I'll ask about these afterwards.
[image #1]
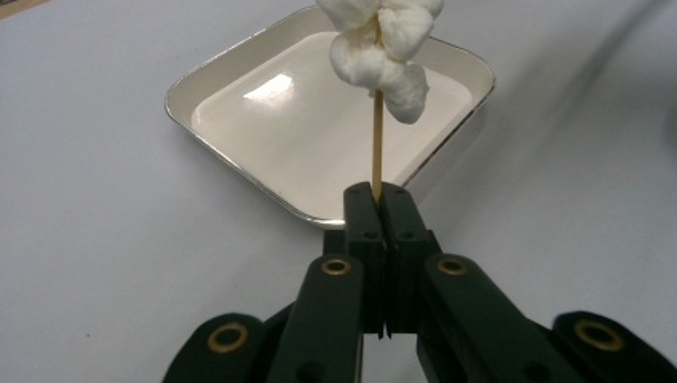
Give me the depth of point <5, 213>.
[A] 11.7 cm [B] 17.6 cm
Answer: [B] 17.6 cm
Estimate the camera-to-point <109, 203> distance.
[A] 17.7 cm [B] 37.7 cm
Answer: [A] 17.7 cm
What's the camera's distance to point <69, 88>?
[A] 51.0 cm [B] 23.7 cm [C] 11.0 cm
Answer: [B] 23.7 cm
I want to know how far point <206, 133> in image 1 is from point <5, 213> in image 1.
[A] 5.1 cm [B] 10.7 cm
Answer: [B] 10.7 cm
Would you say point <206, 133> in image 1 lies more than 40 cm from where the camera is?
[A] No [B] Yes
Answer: [A] No
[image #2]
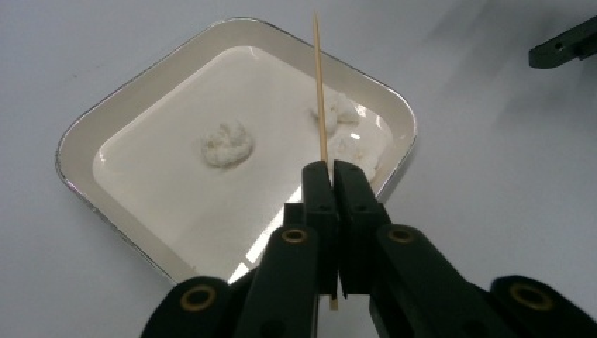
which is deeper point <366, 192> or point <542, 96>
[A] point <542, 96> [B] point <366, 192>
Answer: [A] point <542, 96>
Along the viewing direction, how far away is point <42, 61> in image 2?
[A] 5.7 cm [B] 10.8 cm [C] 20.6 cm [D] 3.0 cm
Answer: [C] 20.6 cm
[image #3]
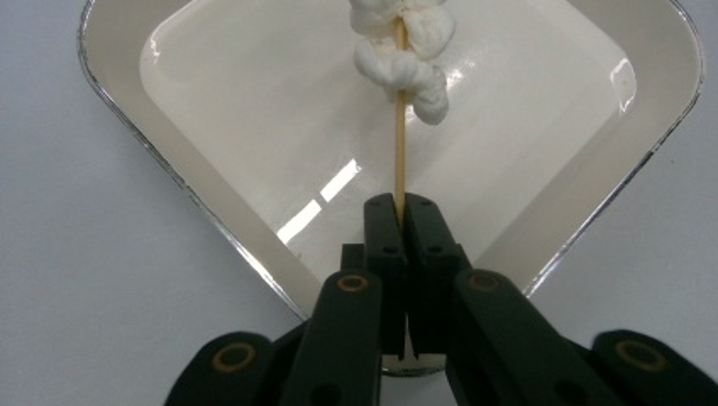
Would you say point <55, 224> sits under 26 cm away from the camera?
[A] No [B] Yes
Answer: [B] Yes
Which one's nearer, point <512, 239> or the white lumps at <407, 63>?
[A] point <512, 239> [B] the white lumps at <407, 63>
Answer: [B] the white lumps at <407, 63>
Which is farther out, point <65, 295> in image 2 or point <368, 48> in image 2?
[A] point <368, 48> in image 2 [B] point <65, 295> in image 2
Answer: [A] point <368, 48> in image 2
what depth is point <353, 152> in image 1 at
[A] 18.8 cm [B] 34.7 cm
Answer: [A] 18.8 cm
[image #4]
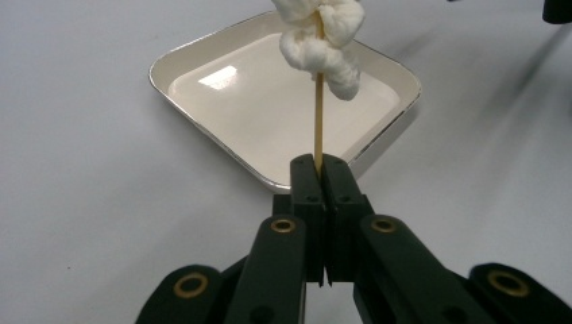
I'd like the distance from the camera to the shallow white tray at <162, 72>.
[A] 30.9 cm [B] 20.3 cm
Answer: [B] 20.3 cm
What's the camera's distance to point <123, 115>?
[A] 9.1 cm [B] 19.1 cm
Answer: [B] 19.1 cm
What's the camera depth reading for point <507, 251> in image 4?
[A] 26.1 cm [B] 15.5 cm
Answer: [B] 15.5 cm
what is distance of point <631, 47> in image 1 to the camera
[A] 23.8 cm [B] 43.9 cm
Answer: [A] 23.8 cm
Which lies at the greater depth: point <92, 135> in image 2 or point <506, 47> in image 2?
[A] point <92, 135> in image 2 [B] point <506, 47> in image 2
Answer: [B] point <506, 47> in image 2
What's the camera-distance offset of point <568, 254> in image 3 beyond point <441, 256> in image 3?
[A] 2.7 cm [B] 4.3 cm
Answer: [B] 4.3 cm
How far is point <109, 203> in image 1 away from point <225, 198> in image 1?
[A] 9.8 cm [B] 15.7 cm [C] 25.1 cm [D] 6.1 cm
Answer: [D] 6.1 cm
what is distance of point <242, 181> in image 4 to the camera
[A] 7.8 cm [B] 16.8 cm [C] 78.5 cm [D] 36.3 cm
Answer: [B] 16.8 cm
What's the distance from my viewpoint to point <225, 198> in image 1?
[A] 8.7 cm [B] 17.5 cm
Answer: [B] 17.5 cm
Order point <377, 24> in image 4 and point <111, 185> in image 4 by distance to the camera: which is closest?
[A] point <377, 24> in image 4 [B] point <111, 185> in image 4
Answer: [B] point <111, 185> in image 4
